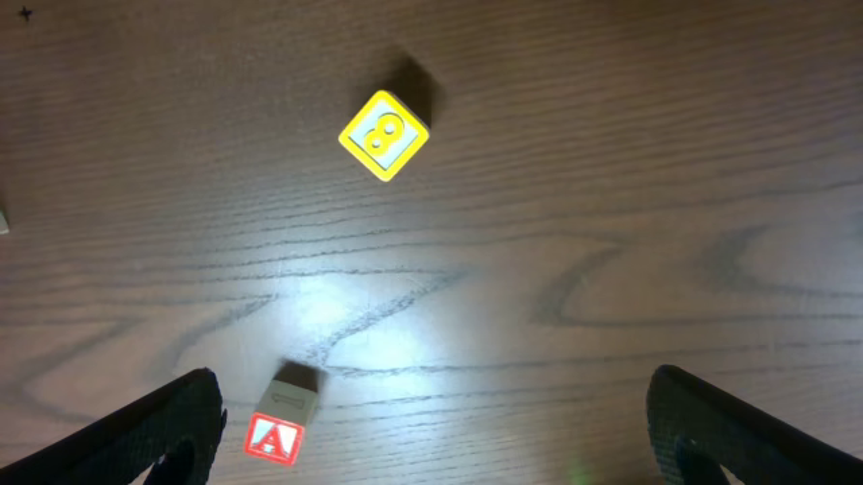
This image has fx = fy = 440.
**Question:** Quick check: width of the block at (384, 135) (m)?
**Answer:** 0.029 meters

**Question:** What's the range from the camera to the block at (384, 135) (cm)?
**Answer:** 19.1 centimeters

